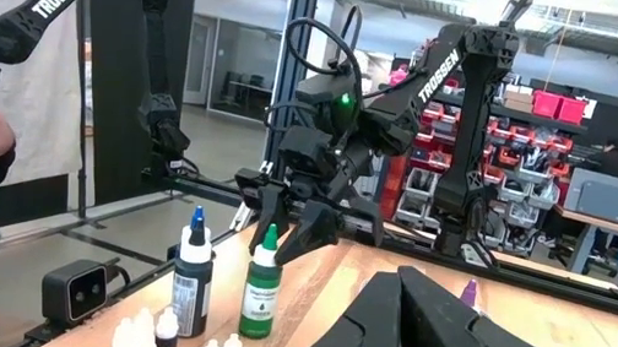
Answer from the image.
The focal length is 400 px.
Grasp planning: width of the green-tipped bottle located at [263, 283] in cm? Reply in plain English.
About 3.2 centimetres.

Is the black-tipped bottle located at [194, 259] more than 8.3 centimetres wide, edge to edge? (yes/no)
no

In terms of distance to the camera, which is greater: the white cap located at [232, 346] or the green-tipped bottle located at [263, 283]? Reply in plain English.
The green-tipped bottle is deeper.

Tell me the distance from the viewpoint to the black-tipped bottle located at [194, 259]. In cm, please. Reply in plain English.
Roughly 37.3 centimetres.

